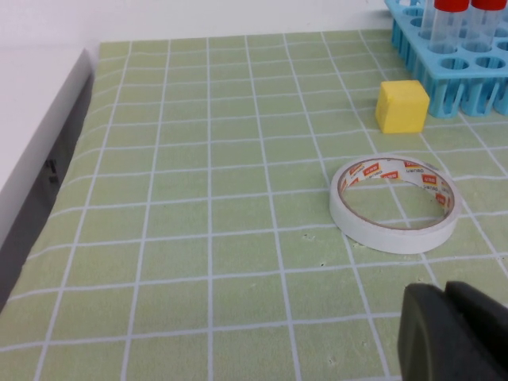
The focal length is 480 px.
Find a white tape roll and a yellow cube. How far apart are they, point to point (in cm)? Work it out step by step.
White tape roll: at (379, 237), depth ≈ 34.0 cm
Yellow cube: at (402, 102), depth ≈ 44.3 cm
Difference across the image ≈ 12.4 cm
Depth difference = 44.3 - 34.0 = 10.3 cm
Straight-line distance = √(difference across the image² + depth difference²) = √(12.4² + 10.3²) = 16.1 cm
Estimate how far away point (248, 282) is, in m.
0.33
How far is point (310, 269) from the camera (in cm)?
33.5
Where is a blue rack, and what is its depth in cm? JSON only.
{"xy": [464, 78], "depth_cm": 45.2}
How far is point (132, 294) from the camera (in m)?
0.32
